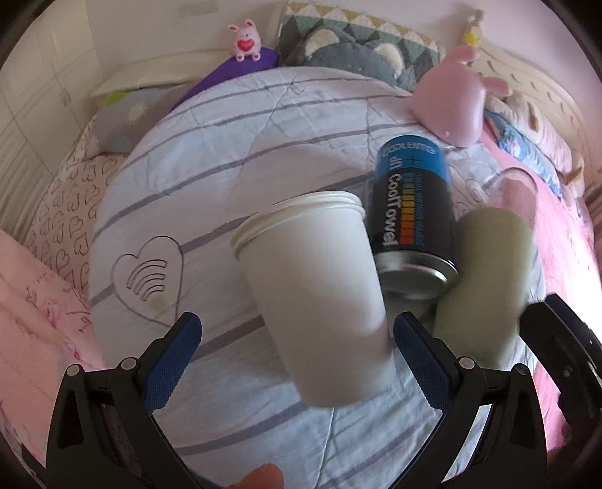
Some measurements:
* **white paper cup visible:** Y
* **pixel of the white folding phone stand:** not visible
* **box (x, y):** not in this picture
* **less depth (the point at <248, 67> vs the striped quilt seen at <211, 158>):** the striped quilt seen at <211, 158>
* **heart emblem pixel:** <149, 280>
